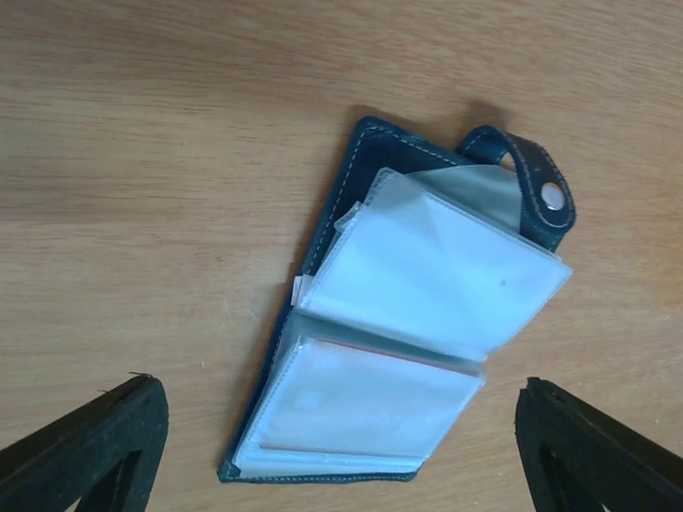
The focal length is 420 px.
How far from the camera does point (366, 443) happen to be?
0.593 feet

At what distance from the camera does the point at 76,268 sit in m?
0.128

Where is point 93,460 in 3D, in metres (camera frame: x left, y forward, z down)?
(0.040, 0.068, 0.034)

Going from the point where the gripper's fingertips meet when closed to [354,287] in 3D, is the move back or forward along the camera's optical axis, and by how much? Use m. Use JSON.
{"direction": "forward", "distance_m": 0.053}

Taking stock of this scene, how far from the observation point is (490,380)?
216 millimetres

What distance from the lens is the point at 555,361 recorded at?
0.228 metres

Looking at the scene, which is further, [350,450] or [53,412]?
[350,450]

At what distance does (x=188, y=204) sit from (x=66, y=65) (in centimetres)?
4.7

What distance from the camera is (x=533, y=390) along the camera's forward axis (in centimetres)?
8.6

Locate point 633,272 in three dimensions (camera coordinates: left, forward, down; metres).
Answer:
(-0.158, 0.221, 0.011)

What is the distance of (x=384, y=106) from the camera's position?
0.141m

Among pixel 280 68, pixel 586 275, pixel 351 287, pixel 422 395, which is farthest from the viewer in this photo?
pixel 586 275

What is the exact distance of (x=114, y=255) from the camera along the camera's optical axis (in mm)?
131

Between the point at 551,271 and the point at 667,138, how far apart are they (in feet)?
0.312

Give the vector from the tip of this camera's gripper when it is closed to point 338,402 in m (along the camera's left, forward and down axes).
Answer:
(0.000, 0.068, 0.025)

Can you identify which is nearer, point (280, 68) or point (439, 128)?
point (280, 68)

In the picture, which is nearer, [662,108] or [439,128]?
[439,128]

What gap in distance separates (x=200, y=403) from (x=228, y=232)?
0.072m

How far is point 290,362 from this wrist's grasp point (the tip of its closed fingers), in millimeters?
55

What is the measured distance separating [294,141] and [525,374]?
7.00 inches

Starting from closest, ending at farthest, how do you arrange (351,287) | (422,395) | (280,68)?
(280,68)
(351,287)
(422,395)

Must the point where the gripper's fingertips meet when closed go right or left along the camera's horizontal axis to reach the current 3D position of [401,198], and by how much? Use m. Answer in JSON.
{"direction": "right", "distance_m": 0.020}

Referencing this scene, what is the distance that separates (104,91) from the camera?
0.371ft

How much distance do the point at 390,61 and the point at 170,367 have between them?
0.432 ft

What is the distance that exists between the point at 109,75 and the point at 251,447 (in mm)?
135

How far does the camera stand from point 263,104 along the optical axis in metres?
0.128

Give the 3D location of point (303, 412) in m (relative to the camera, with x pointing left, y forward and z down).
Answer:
(0.013, 0.160, 0.061)
